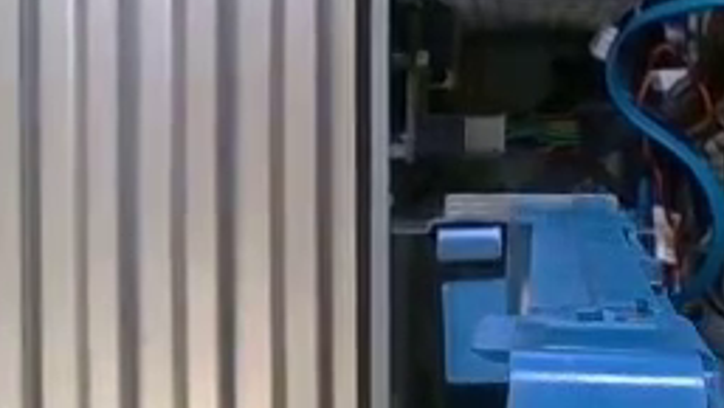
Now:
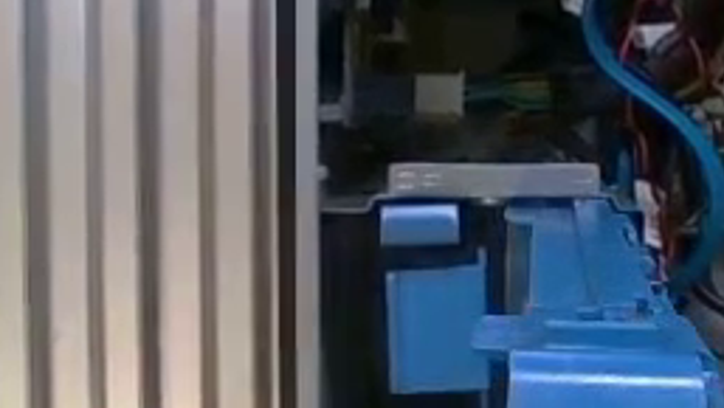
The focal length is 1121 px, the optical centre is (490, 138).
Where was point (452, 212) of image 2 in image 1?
[496, 233]
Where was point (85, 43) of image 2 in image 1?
[172, 83]
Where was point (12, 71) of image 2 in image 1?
[109, 108]
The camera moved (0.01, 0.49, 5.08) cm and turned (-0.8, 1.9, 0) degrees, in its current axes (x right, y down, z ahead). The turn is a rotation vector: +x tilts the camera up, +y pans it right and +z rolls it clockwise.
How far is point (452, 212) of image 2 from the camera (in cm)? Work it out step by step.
Match in image 1: (496, 233)
Lens distortion: small
Without the rotation = (496, 233) rotated by (0.8, -1.9, 0) degrees = (459, 217)
Shift in x = 459 − 452 = 7 px, too small to triangulate
Depth ≈ 23.2 cm
